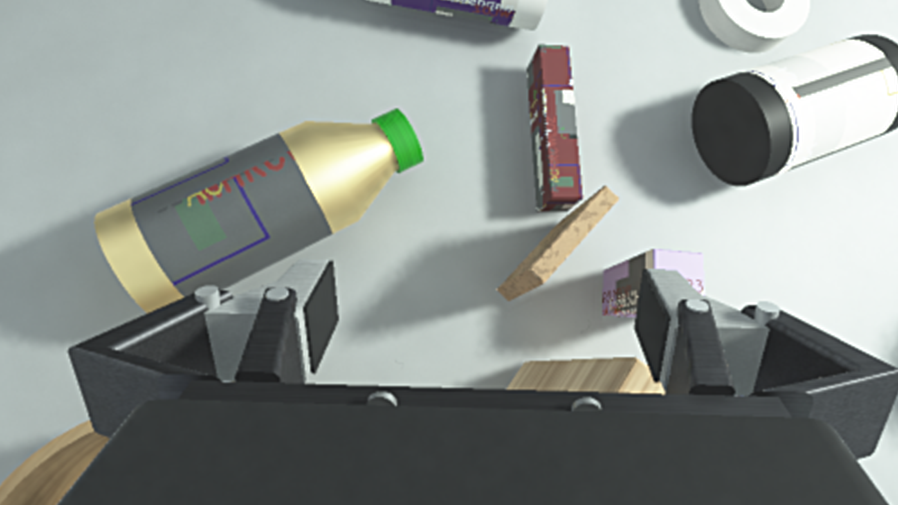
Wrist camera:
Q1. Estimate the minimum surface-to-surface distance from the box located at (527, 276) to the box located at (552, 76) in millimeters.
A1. About 5 mm

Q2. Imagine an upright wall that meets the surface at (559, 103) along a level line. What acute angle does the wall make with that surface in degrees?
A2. About 90°

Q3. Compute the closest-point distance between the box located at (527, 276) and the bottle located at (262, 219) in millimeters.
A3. About 72 mm

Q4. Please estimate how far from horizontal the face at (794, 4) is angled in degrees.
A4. About 2°

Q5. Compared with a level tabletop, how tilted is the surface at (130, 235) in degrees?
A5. About 8°

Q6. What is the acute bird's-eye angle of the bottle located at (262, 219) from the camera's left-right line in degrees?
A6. About 30°

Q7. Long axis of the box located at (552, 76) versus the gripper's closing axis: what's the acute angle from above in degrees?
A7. About 85°

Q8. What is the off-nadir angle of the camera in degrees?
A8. About 13°

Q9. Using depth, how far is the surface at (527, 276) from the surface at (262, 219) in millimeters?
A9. About 117 mm

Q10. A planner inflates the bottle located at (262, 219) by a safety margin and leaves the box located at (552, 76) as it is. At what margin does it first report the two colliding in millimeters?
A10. About 65 mm

